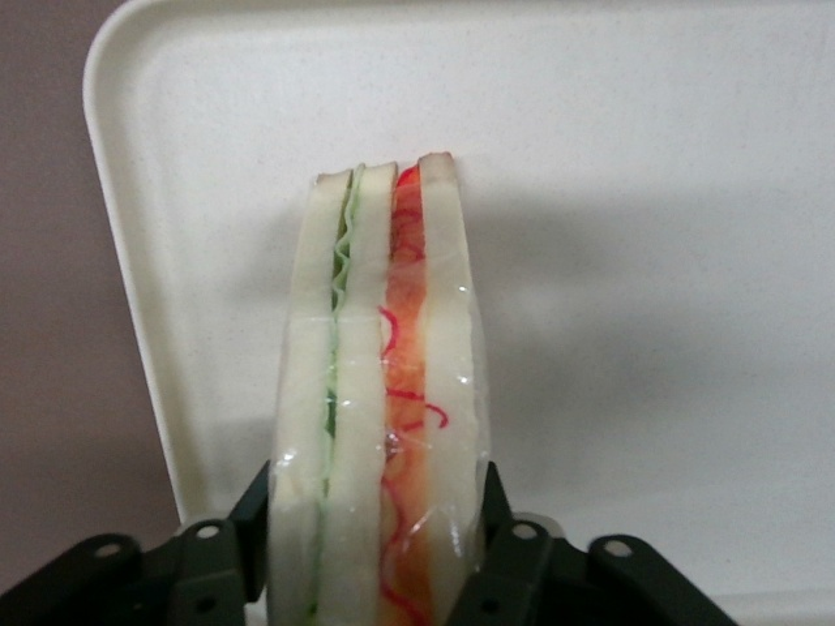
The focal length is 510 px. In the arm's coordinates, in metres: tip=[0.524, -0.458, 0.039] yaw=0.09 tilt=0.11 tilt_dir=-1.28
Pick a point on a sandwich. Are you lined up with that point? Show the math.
Sandwich: pixel (380, 417)
Going straight down, the gripper lands at: (387, 426)
Error right in the picture ~ 0.002 m
Error up in the picture ~ 0.039 m
Picture right, in the arm's axes = (cos(yaw), sin(yaw)) = (cos(0.09), sin(0.09)) = (0.996, 0.090)
Picture up, in the arm's axes = (-sin(yaw), cos(yaw)) = (-0.090, 0.996)
Move = error right * picture right + error up * picture up = 0.002 * (0.996, 0.090) + 0.039 * (-0.090, 0.996) = (-0.002, 0.039) m
Target = tip + move = (0.524, -0.458) + (-0.002, 0.039) = (0.522, -0.419) m
Length of the move = sqrt((-0.002)**2 + 0.039**2) = 0.039 m
Lined up (within 0.02 m)? 0.039 >= 0.02, so no
